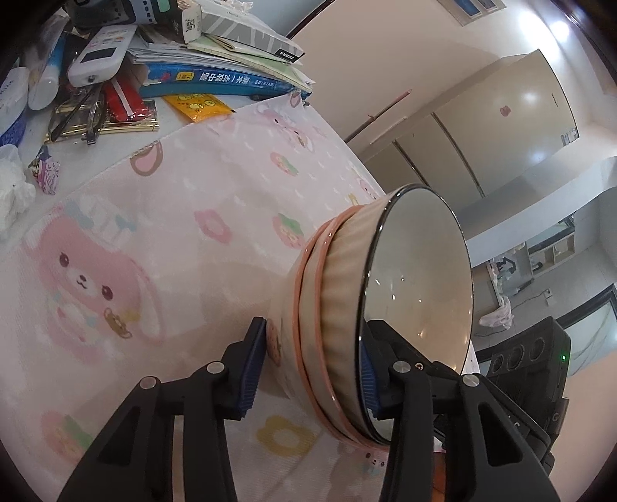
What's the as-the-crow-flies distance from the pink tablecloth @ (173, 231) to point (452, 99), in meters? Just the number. 1.176
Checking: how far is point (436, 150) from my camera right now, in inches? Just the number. 36.1
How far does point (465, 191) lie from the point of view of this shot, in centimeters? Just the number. 98.6
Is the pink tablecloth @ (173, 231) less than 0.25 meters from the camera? yes
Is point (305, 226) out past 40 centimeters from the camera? no
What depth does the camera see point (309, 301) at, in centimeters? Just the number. 8.7
